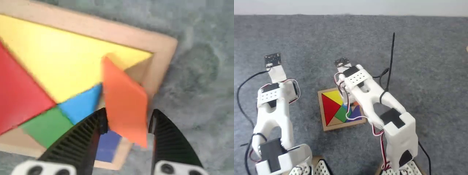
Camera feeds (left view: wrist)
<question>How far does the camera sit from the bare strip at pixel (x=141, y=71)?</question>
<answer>10.5 cm</answer>
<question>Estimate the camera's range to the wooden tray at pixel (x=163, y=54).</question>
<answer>9.6 cm</answer>
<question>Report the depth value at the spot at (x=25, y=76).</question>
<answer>10.3 cm</answer>
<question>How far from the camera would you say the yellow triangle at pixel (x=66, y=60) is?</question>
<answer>9.9 cm</answer>
